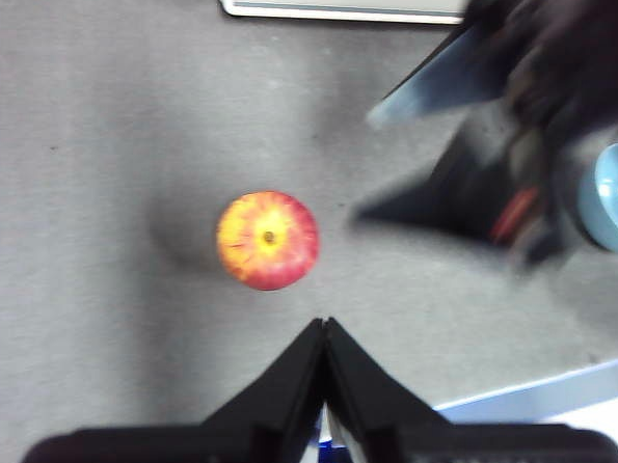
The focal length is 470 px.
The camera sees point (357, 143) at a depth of 0.455 metres.
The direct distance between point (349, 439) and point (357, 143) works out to 0.391 metres.
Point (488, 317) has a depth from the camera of 0.422 metres.
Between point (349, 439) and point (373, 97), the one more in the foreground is point (349, 439).
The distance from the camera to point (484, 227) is 0.229 metres.
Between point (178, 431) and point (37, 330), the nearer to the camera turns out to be point (178, 431).
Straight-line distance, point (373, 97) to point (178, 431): 0.460 metres.
